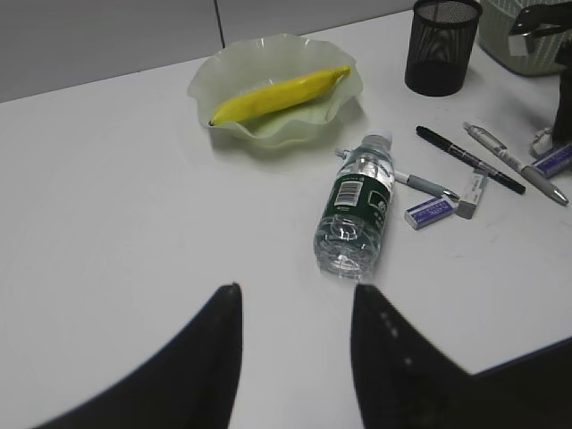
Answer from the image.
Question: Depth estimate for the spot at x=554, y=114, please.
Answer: 0.542 metres

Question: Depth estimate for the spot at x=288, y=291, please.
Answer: 0.402 metres

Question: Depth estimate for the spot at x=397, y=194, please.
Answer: 0.473 metres

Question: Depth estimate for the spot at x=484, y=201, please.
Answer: 0.458 metres

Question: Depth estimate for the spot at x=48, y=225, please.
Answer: 0.478 metres

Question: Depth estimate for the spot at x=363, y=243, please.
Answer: 0.375 metres

